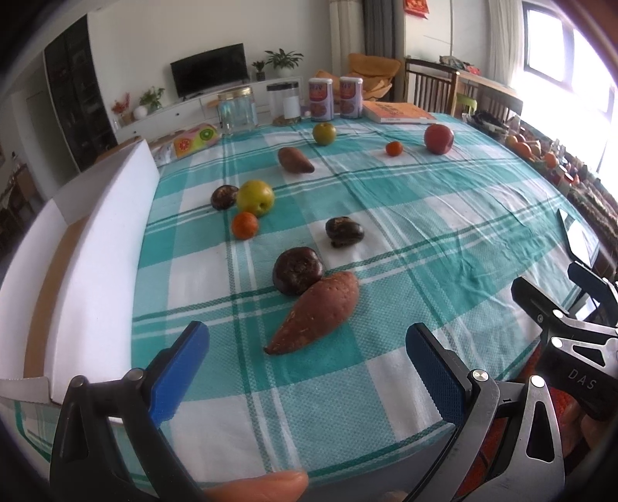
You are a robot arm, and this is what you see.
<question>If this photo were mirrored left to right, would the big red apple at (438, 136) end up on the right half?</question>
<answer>No.</answer>
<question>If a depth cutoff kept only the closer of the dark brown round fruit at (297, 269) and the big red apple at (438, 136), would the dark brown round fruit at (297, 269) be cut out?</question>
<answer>No.</answer>
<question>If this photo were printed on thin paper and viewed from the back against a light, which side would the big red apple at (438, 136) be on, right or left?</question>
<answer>Left.</answer>
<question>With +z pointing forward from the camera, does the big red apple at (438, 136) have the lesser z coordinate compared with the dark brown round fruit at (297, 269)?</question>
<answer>No.</answer>
